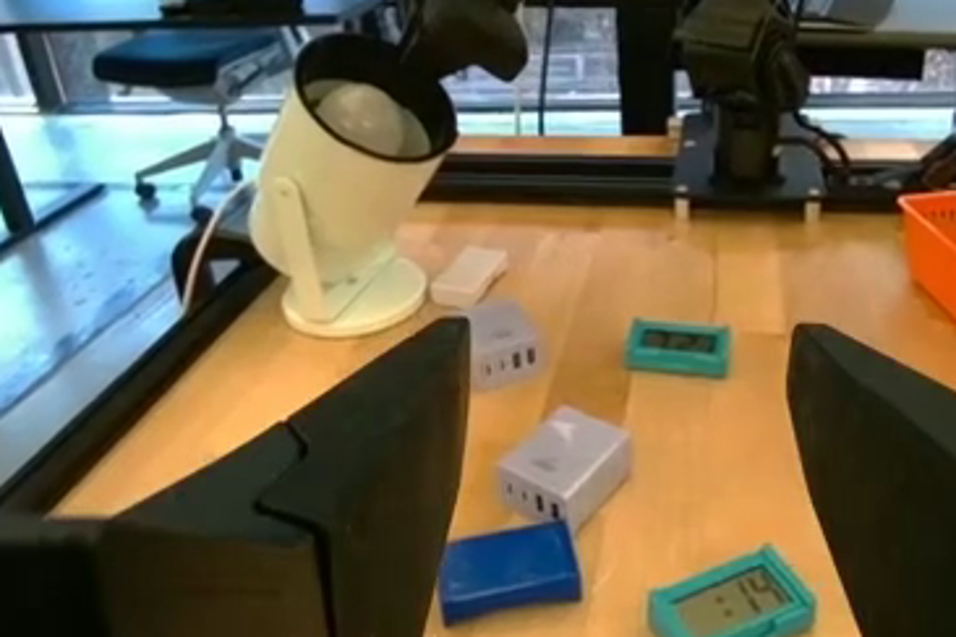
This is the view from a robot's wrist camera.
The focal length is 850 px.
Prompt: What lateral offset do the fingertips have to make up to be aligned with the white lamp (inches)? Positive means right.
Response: -5.1

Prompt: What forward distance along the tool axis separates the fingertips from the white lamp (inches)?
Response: 15.3

